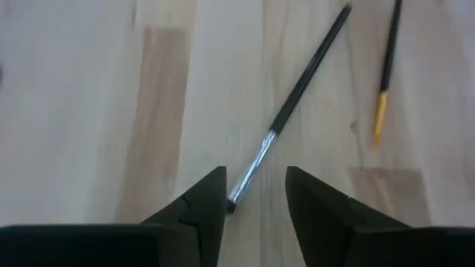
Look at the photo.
1. On a mirror-reversed display of this view, which side of the yellow ferrule at x=381, y=110 would the silver ferrule at x=256, y=162 show up on, left or right?
right
2. Measuring each object's horizontal distance from the right edge of the image, which is closer, the silver ferrule at x=256, y=162 or the yellow ferrule at x=381, y=110?
the yellow ferrule
3. Suppose a haze effect is added that grows stronger toward the top of the picture; which of the silver ferrule at x=256, y=162 or the yellow ferrule at x=381, y=110 looks hazier?
the yellow ferrule
